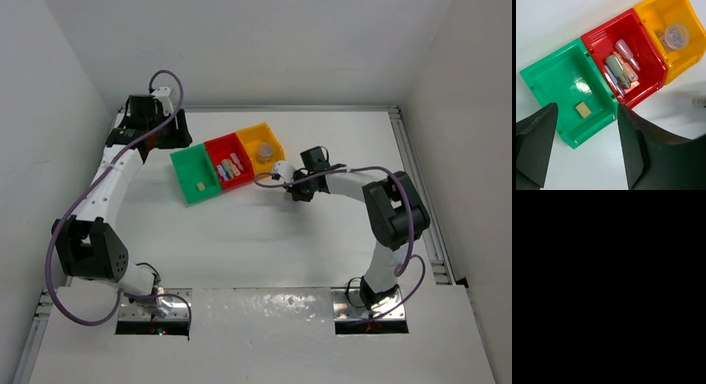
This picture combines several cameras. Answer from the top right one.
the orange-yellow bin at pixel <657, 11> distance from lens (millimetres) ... 411
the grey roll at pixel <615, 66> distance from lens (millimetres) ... 370
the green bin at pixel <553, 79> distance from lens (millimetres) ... 362
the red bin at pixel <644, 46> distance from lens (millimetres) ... 341
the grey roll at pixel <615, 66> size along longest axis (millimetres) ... 82
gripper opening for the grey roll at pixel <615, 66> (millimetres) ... 23
